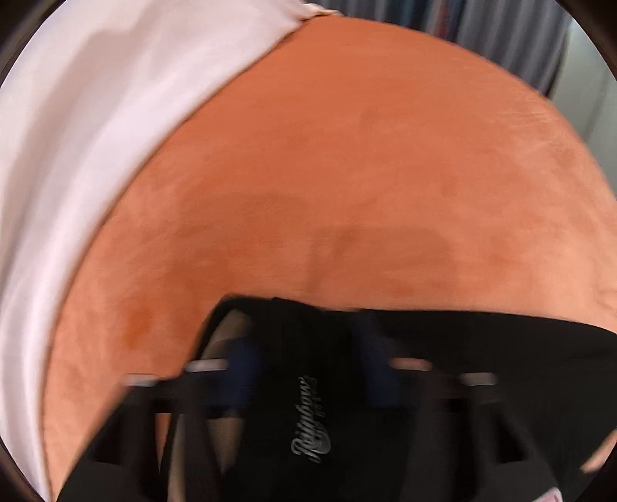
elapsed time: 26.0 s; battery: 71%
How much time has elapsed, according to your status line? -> 26.0 s
I want to know how far the spot at pixel (x=159, y=218) is from the camera. -> 140 mm.
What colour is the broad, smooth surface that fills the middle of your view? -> Orange-brown
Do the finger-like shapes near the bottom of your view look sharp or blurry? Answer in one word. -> Blurry
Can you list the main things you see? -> A broad smooth surface, pale fabric, dark material with printed lettering
Depth reading at the spot at (x=366, y=155)? -> 150 mm.
Work out how far the spot at pixel (x=374, y=86) is from the camera's viewpoint. -> 190 mm.
What's the as-the-crow-flies distance from the spot at pixel (x=374, y=86) to the spot at (x=366, y=155)? -> 116 mm.
